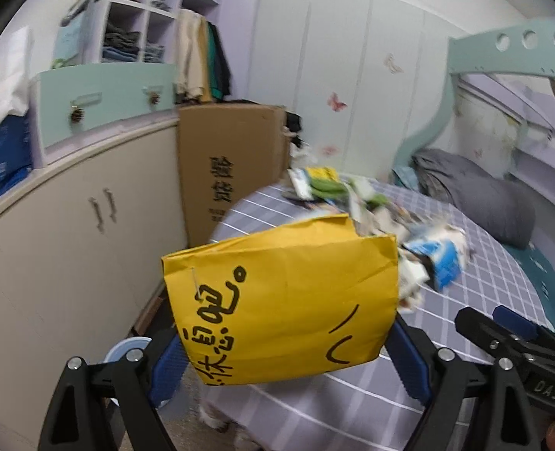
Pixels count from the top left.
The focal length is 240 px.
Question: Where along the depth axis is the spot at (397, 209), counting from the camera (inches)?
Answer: 12.8

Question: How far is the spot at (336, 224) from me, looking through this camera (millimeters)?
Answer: 96

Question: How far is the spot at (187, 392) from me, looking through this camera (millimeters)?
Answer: 650

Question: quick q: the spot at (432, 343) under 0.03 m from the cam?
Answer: no

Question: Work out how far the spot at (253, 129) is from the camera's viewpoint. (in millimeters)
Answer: 903

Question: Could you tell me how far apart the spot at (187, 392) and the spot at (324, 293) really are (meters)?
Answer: 0.874

